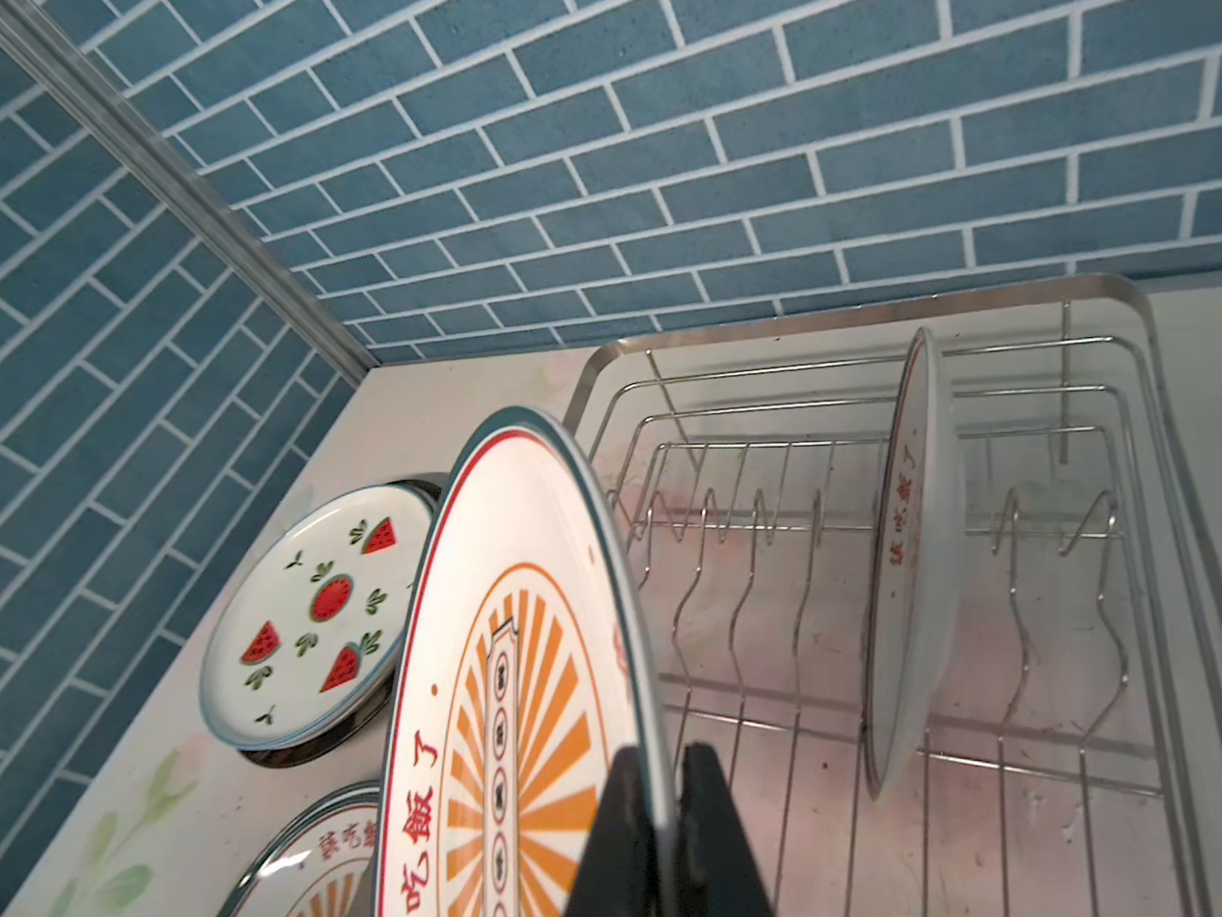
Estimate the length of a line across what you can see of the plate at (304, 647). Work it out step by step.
True span ≈ 20.0 cm
Edge pixels: (279, 746), (339, 497)
Span in pixels = √((339 - 279)² + (746 - 497)²) = 256 px
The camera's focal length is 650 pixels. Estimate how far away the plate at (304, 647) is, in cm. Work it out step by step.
Distance from the camera = focal length · true span / span in pixels = 650 · 20.0 / 256 = 50.8 cm
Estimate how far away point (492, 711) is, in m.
0.17
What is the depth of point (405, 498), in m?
0.56
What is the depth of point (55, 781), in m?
0.58
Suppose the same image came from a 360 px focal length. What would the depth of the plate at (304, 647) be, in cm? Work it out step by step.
Distance from the camera = focal length · true span / span in pixels = 360 · 20.0 / 256 = 28.1 cm
